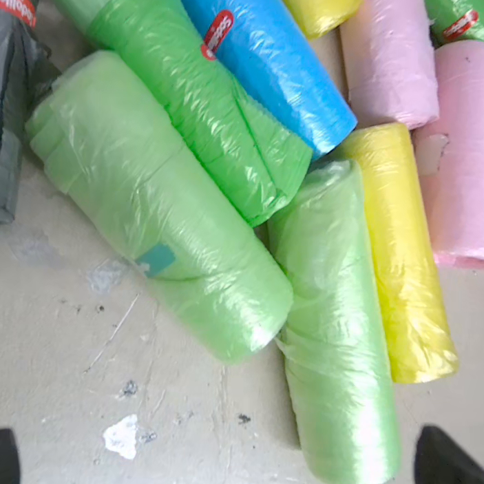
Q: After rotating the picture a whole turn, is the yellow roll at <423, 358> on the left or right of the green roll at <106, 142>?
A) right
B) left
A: A
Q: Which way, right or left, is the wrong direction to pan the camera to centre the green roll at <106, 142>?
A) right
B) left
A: A
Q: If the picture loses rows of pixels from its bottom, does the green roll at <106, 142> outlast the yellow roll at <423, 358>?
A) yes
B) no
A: A
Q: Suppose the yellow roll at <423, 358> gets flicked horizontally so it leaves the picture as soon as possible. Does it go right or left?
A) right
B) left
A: A
